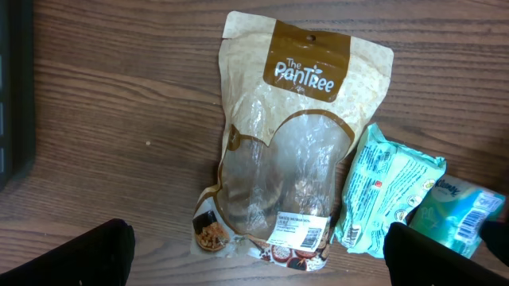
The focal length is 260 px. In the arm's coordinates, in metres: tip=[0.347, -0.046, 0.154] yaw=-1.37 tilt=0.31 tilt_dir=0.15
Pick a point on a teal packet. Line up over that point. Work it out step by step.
Teal packet: pixel (394, 173)
Spot straight below the gripper: (252, 162)
Offset right in the picture ≈ 0.125 m
Offset up in the picture ≈ -0.010 m
Picture right, in the arm's axes = (cos(yaw), sin(yaw)) = (cos(-1.37), sin(-1.37)) = (0.199, -0.980)
Picture up, in the arm's axes = (-sin(yaw), cos(yaw)) = (0.980, 0.199)
Move = offset right · picture right + offset up · picture up = 0.125 · (0.199, -0.980) + (-0.010) · (0.980, 0.199) = (0.015, -0.124) m
Goal = tip + move = (0.347, -0.046) + (0.015, -0.124) = (0.362, -0.170) m
Distance to move = √(0.015² + (-0.124)²) = 0.125 m
Lined up already (within 0.02 m)? 0.125 ≥ 0.02, so no
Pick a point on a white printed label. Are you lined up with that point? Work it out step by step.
White printed label: pixel (297, 233)
Spot straight below the gripper: (252, 162)
Offset right in the picture ≈ 0.041 m
Offset up in the picture ≈ -0.064 m
Picture right, in the arm's axes = (cos(yaw), sin(yaw)) = (cos(-1.37), sin(-1.37)) = (0.199, -0.980)
Picture up, in the arm's axes = (-sin(yaw), cos(yaw)) = (0.980, 0.199)
Move = offset right · picture right + offset up · picture up = 0.041 · (0.199, -0.980) + (-0.064) · (0.980, 0.199) = (-0.055, -0.053) m
Goal = tip + move = (0.347, -0.046) + (-0.055, -0.053) = (0.292, -0.099) m
Distance to move = √((-0.055)² + (-0.053)²) = 0.076 m
Lined up (within 0.02 m)? 0.076 ≥ 0.02, so no
